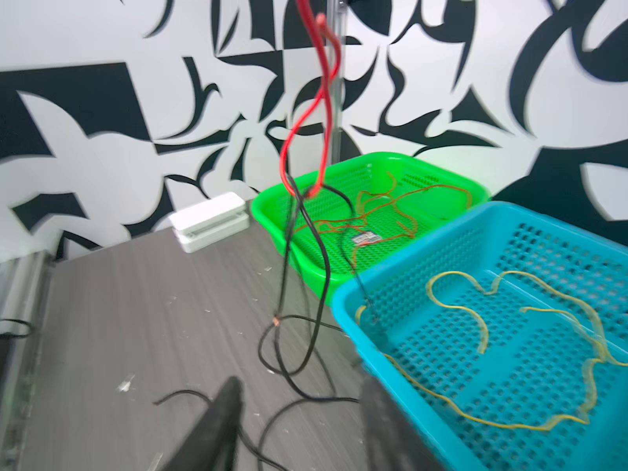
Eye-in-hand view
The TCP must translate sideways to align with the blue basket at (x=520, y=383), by 24.4 centimeters right.
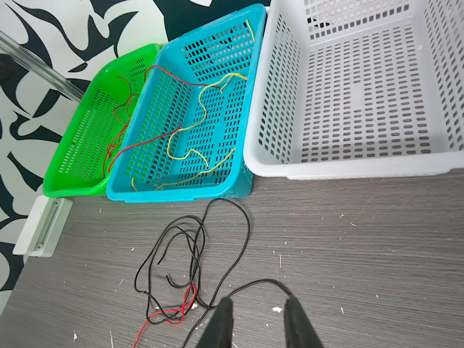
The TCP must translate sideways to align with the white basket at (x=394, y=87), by 19.7 centimeters right.
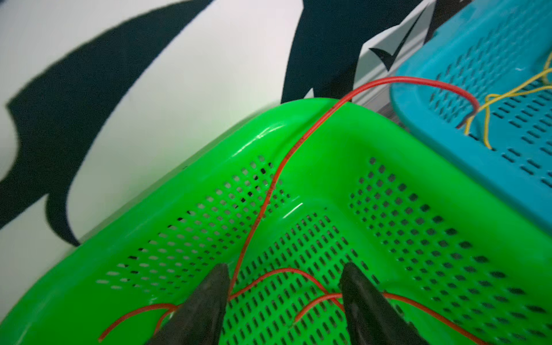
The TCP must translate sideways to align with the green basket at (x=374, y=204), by 6.6 centimeters right.
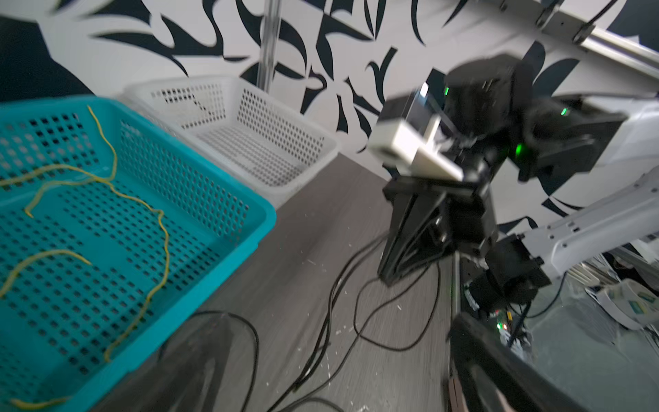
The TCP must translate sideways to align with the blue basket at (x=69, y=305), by 29.2 centimeters left.
